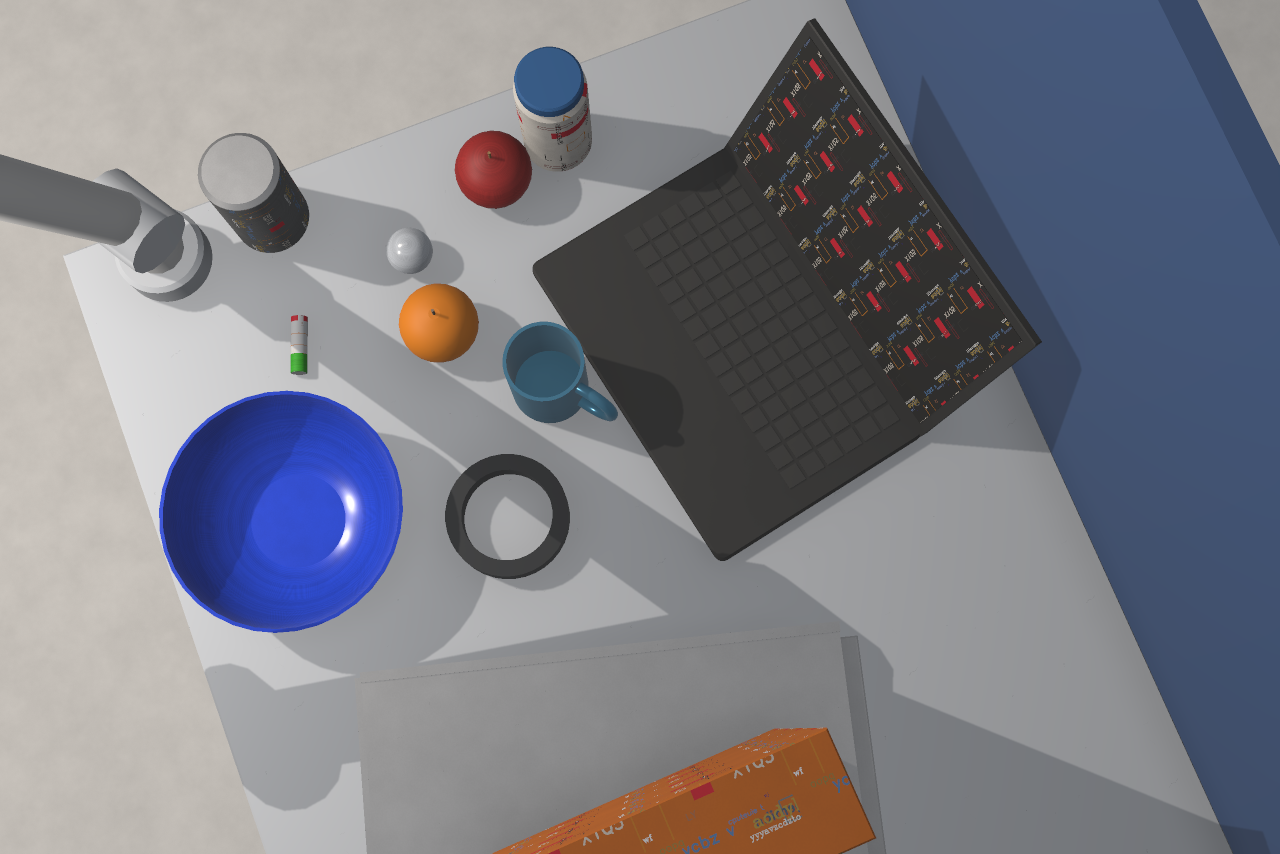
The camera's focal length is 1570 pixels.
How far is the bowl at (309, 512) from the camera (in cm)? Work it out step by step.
Physical size ≈ 19.5 cm
Endpoints: (159, 512), (402, 512)
Apparent size = 402 - 159 = 243 px
Distance = focal length × physical size / apparent size = 1570 × 19.5 / 243 = 126.0 cm
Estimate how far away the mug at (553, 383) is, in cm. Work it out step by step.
Physical size ≈ 8.7 cm
Endpoints: (522, 327), (571, 415)
Apparent size = √((571 - 522)² + (415 - 327)²) = 101 px
Distance = focal length × physical size / apparent size = 1570 × 8.7 / 101 = 135.2 cm
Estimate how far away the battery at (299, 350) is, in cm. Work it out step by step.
Physical size ≈ 5.1 cm
Endpoints: (299, 315), (299, 374)
Apparent size = 374 - 315 = 59 px
Distance = focal length × physical size / apparent size = 1570 × 5.1 / 59 = 135.7 cm
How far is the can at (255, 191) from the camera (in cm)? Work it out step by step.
Physical size ≈ 6.3 cm
Endpoints: (224, 217), (284, 168)
Apparent size = √((284 - 224)² + (217 - 168)²) = 77 px
Distance = focal length × physical size / apparent size = 1570 × 6.3 / 77 = 128.5 cm
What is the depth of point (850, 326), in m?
1.342
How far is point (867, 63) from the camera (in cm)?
140.4
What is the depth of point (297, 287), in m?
1.367
